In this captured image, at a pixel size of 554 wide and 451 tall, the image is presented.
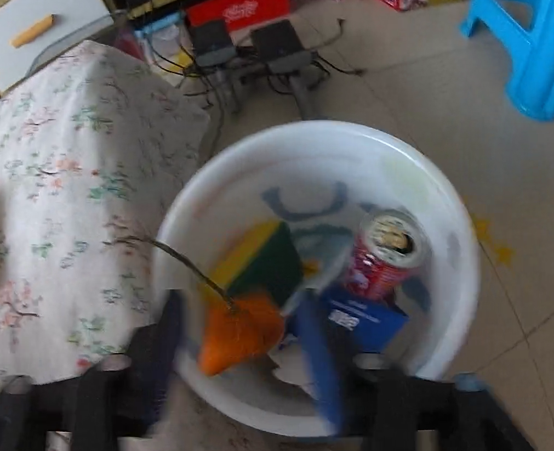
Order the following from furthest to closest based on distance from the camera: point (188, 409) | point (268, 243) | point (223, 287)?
point (268, 243), point (223, 287), point (188, 409)

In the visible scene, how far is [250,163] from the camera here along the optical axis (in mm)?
231

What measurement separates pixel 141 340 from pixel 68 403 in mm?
27

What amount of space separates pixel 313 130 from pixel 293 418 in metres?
0.173

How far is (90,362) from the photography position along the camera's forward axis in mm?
156

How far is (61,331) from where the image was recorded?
16.7cm

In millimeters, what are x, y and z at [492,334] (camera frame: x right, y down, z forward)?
(321, 160, 406)

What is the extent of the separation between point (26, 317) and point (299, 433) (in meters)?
0.185

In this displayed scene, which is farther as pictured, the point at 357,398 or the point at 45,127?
the point at 45,127

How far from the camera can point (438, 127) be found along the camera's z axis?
578 millimetres

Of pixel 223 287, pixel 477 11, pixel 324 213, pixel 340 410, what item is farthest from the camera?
pixel 477 11

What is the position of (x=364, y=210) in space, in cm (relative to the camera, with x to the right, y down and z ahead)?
(7.5, -1.2, 28.2)

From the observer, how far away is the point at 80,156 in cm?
23.3

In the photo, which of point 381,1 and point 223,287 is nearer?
point 223,287

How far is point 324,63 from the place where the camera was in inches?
27.72

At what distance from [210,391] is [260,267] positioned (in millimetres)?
111

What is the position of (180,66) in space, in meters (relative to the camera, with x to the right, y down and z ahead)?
(-0.232, -0.395, 0.744)

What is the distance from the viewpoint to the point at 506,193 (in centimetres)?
49.7

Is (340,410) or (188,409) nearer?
(340,410)

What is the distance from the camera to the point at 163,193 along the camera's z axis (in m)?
0.275

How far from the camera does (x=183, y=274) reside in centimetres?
20.9

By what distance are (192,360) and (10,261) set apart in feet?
0.550

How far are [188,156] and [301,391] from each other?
34.7 cm
